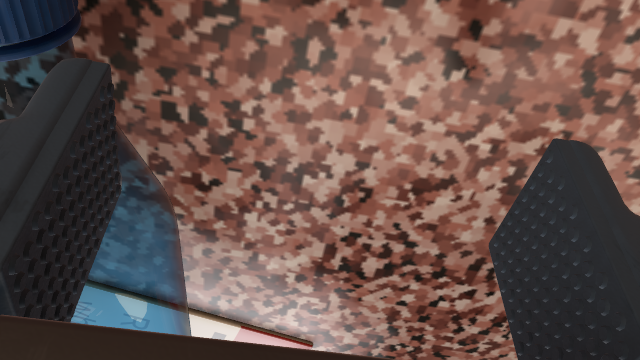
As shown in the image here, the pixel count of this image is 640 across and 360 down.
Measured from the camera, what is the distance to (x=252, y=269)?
22.8 centimetres

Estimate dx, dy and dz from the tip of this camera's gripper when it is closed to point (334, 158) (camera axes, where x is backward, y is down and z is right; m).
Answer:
(-0.055, -0.004, 0.003)

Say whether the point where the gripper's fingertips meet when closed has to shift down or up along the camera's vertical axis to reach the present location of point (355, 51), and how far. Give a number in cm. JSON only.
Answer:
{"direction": "up", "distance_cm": 3.3}

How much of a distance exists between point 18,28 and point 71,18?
0.52 inches

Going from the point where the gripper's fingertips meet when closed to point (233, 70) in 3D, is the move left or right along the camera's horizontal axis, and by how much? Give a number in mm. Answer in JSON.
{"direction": "left", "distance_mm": 27}

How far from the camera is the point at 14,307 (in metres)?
0.08

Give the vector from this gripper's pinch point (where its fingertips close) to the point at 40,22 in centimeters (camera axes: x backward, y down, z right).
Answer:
(1.6, -2.9, -5.9)

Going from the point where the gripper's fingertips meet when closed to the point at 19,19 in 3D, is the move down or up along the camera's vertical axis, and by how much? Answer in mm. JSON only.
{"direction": "up", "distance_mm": 29}

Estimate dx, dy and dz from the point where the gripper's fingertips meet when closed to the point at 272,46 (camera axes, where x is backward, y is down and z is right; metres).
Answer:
(-0.028, -0.035, -0.015)

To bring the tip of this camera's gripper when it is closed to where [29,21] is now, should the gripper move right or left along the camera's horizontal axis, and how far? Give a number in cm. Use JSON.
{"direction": "left", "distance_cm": 6.0}

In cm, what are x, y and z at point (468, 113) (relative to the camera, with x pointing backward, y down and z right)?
(-17.1, -2.0, 4.5)

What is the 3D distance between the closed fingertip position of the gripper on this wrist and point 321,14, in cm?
4.6

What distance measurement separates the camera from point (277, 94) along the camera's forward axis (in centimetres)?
17.0

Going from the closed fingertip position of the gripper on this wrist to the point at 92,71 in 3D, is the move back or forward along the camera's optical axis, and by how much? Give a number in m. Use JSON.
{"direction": "back", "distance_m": 0.022}

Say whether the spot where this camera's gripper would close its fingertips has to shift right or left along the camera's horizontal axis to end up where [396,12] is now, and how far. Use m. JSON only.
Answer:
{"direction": "right", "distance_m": 0.019}

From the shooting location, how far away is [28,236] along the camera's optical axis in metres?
0.08

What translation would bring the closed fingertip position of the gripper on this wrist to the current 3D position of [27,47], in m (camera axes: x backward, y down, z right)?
(0.015, -0.024, -0.062)

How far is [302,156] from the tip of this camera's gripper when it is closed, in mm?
55
